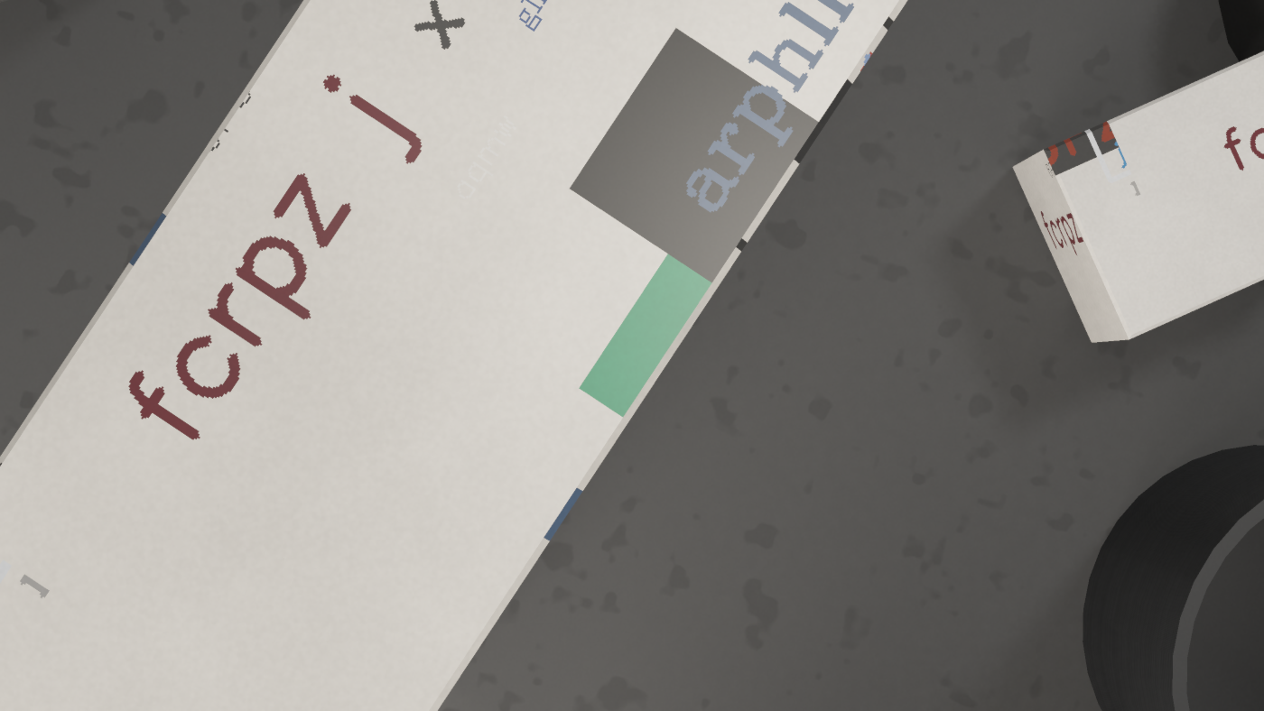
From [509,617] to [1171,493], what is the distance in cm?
16.3

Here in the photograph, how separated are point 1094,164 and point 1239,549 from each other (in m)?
0.108

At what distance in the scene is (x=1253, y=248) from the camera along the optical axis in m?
0.486

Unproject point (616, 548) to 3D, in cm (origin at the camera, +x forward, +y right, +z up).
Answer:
(52.7, -0.4, -4.8)

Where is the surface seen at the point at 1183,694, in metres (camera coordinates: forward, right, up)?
(0.439, 0.114, -0.070)

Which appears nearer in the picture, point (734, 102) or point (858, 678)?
point (734, 102)

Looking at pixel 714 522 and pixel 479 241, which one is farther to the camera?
pixel 714 522

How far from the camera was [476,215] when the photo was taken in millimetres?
239

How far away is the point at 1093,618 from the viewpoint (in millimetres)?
515

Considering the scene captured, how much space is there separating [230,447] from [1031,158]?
0.997ft

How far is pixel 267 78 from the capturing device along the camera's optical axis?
0.785ft

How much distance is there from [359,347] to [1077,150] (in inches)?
11.20

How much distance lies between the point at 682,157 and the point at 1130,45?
1.040 ft

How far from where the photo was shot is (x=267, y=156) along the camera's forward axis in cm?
23.9

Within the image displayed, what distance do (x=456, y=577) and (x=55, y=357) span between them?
1.034 ft

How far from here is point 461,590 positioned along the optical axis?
0.783 ft

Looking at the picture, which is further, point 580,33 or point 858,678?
point 858,678

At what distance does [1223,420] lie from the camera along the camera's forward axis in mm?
527

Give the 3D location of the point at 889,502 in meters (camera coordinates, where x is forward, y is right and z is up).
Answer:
(0.527, 0.064, -0.036)

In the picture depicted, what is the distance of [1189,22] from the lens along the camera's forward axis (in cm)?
52.8

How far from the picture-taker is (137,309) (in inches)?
9.41
